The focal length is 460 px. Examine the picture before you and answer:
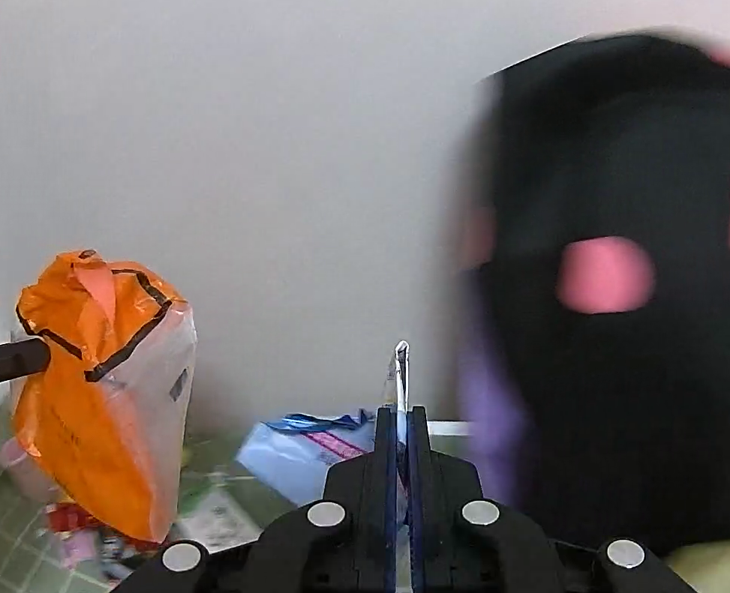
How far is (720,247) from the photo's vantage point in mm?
182

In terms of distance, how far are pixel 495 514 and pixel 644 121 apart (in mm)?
227

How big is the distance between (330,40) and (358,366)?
240mm

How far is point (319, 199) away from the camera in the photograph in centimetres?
30.6

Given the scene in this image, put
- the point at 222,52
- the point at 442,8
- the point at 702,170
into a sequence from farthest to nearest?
the point at 222,52 > the point at 442,8 > the point at 702,170

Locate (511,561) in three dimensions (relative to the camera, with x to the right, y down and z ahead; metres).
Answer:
(0.023, 0.042, 0.062)

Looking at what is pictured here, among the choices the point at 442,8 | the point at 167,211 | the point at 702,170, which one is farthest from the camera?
the point at 167,211

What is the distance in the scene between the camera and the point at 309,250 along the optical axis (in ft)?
1.065

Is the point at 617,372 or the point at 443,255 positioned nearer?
the point at 617,372

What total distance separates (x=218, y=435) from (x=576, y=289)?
361 mm

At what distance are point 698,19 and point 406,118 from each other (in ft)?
0.692

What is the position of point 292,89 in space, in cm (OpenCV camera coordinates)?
(-4.7, -13.2, 27.4)

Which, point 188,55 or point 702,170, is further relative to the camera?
point 188,55

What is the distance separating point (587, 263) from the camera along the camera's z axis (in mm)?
211

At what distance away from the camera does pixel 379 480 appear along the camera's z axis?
3.56 inches

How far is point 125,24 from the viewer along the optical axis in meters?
0.262

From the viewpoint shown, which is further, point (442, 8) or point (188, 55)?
point (188, 55)

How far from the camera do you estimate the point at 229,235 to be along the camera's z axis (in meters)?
0.330

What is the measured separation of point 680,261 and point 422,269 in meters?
0.173

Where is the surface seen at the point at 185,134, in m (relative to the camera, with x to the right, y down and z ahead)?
(-0.128, -0.114, 0.298)

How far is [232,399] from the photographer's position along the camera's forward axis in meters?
0.406

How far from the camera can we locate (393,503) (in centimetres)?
8.5

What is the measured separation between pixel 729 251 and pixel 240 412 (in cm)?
40.1
